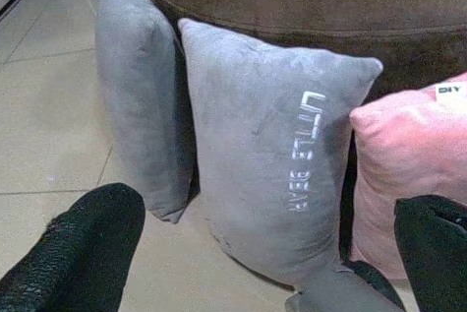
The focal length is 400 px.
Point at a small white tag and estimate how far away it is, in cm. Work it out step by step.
Position in the image: (450, 89)
Edges: (436, 91), (466, 88)
Apparent span = sqrt((466 - 436)^2 + (91 - 88)^2) = 30 px
Actual span: about 2.7 cm
Depth = focal length * actual span / apparent span = 400 * 2.7 / 30 = 36.0 cm
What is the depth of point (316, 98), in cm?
41.0
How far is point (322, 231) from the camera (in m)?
0.527
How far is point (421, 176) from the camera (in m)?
0.416
